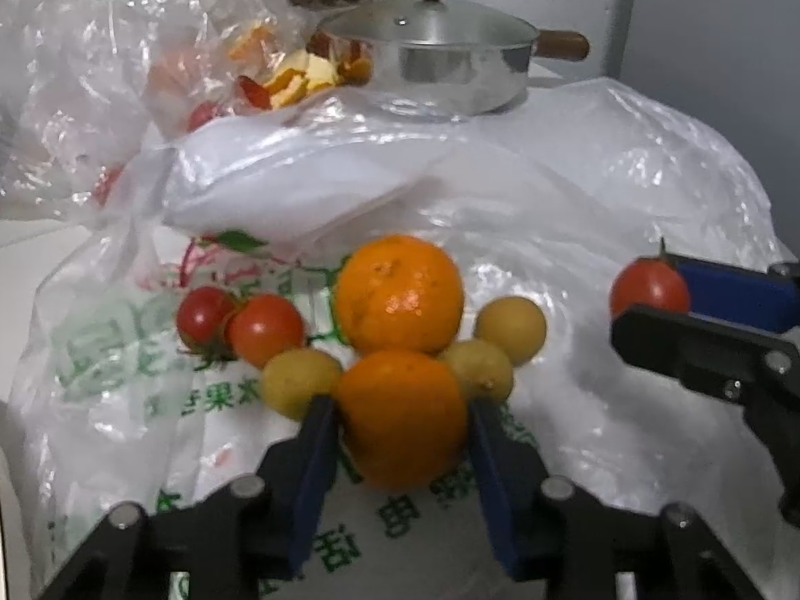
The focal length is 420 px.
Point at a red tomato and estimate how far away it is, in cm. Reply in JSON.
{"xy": [265, 326], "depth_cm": 13.8}
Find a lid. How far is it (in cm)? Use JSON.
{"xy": [426, 19], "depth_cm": 24.8}
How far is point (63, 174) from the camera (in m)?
0.20
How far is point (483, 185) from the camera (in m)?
0.14
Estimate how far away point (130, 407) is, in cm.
13.7
